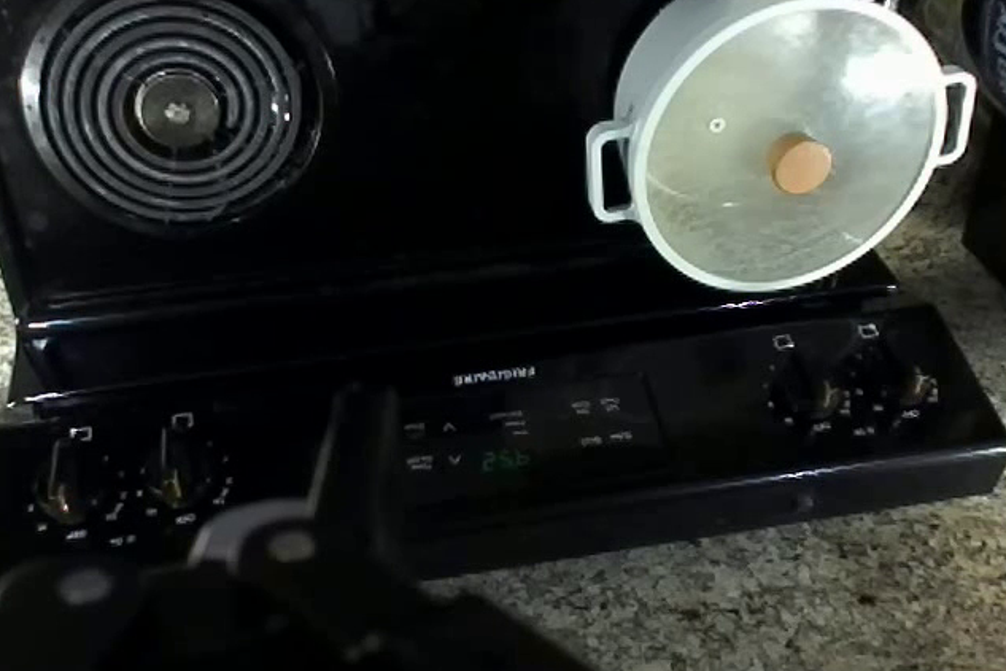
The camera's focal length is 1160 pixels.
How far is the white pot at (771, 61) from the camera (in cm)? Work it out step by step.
Physical size: about 22.7 cm
Edge pixels: (687, 275), (861, 2)
Apparent size = sqrt((861 - 687)^2 + (275 - 2)^2) = 324 px
Depth = focal length * physical size / apparent size = 1160 * 22.7 / 324 = 81.3 cm
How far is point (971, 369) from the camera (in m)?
1.054
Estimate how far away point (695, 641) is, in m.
0.840
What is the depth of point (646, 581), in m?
0.884
